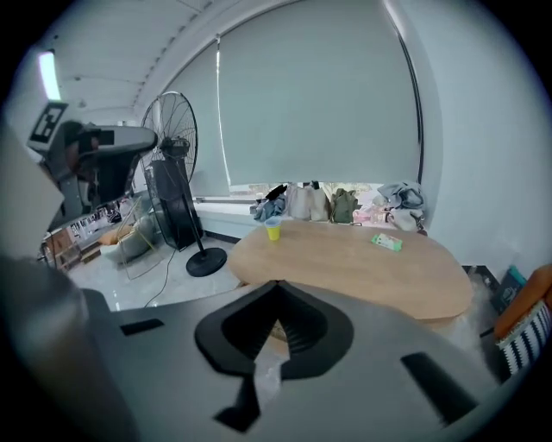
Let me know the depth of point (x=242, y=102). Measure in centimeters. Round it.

98 cm

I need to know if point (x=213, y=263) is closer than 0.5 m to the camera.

No

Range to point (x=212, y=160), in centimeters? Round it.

138 cm

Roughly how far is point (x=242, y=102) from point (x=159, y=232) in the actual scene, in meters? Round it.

2.13 m

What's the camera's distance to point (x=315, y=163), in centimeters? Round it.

98 cm

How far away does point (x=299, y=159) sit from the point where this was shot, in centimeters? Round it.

102 cm

